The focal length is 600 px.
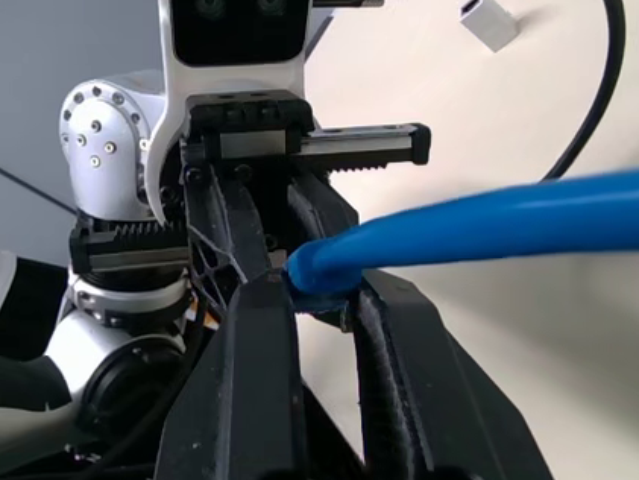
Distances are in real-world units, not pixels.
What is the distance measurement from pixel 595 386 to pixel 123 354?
0.220m

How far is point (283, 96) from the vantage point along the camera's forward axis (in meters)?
0.180

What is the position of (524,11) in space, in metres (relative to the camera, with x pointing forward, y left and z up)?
(0.395, -0.130, 0.146)

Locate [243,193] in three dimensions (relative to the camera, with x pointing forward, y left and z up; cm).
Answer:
(15.7, 2.0, 1.2)

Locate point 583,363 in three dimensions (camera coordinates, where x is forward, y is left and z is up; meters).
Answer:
(0.240, -0.100, -0.047)

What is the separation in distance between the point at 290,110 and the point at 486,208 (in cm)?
11.5

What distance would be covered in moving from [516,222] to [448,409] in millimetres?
21

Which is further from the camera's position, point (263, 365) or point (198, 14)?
point (198, 14)

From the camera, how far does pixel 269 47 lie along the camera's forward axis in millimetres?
173

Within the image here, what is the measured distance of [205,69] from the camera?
17.3 centimetres

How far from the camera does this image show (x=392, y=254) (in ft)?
0.233

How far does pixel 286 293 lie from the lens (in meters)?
0.086

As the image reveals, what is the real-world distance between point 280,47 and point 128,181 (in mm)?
117

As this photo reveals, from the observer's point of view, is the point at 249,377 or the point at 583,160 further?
the point at 583,160

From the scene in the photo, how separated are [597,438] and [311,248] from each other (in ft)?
0.598

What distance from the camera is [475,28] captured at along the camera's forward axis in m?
0.387

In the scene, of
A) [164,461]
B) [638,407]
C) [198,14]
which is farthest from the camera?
[638,407]

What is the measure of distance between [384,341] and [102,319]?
0.895ft

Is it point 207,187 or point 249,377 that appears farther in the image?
point 207,187

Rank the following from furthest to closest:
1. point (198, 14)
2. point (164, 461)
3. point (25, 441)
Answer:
point (25, 441) → point (198, 14) → point (164, 461)

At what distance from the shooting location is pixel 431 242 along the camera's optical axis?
0.219 ft

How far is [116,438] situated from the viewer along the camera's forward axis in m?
0.322

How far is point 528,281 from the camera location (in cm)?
27.5
